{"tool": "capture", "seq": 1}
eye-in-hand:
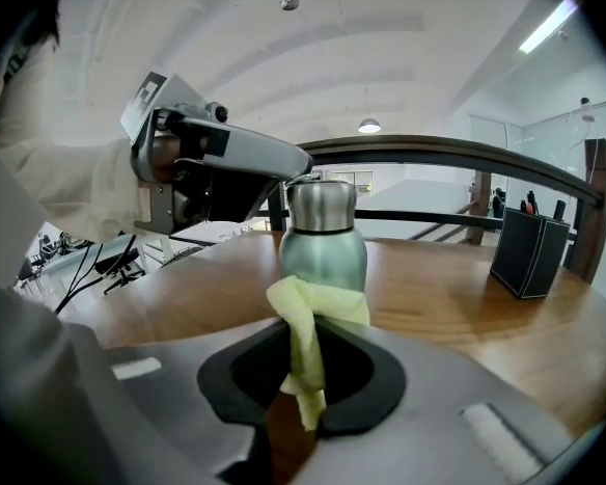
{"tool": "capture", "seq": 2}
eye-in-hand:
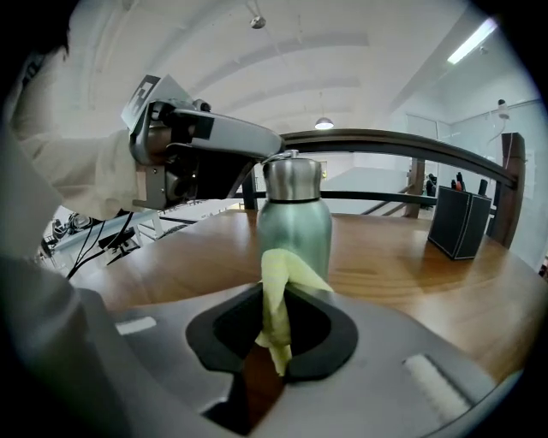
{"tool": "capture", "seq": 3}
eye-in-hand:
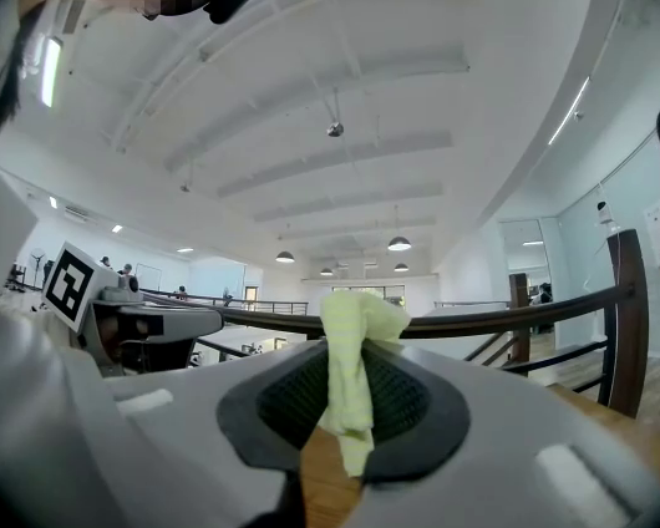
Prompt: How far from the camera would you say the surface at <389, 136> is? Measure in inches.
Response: 115.9 inches

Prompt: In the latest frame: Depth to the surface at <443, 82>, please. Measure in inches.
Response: 67.7 inches

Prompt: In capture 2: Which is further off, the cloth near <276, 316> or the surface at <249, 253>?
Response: the surface at <249, 253>

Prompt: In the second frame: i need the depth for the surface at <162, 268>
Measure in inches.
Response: 7.8 inches

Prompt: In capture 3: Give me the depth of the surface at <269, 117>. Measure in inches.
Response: 98.7 inches

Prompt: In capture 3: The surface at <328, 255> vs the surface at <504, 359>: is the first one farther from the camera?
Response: yes

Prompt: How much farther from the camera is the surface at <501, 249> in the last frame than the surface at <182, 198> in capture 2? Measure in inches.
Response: 99.7 inches

